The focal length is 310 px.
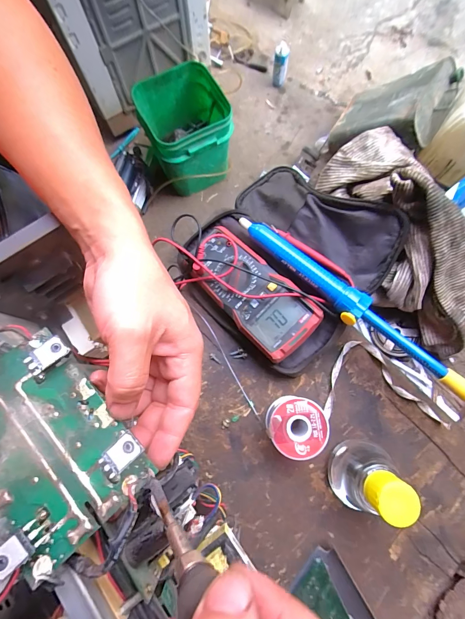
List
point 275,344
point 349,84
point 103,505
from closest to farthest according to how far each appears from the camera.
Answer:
1. point 103,505
2. point 275,344
3. point 349,84

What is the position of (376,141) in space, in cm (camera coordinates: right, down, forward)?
(18.4, -21.5, 39.6)

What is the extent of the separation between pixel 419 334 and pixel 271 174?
1.024 ft

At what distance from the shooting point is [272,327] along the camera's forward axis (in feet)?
1.24

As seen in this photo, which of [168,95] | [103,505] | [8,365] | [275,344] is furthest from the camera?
[168,95]

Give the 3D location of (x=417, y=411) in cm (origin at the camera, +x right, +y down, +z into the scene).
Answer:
(23.5, 13.0, 38.6)

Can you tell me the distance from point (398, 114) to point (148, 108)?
94.4 cm

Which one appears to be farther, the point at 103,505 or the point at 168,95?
the point at 168,95

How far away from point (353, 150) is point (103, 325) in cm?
38.0

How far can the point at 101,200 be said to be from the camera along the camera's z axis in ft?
0.68

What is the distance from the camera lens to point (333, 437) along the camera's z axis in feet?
1.27

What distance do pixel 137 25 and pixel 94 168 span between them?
4.360ft

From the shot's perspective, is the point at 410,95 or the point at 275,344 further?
the point at 410,95

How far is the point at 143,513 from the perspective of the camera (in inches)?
8.11

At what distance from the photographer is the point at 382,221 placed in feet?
1.20

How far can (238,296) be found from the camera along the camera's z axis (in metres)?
0.39

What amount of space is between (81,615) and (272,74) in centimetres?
182.3

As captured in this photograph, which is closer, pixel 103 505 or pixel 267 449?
pixel 103 505

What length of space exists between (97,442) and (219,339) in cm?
24.0

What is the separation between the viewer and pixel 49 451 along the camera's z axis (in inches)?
7.61

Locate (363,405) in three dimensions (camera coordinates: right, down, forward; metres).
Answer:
(0.170, 0.126, 0.396)

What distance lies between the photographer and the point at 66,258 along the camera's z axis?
0.923 feet

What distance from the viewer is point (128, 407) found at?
7.65 inches
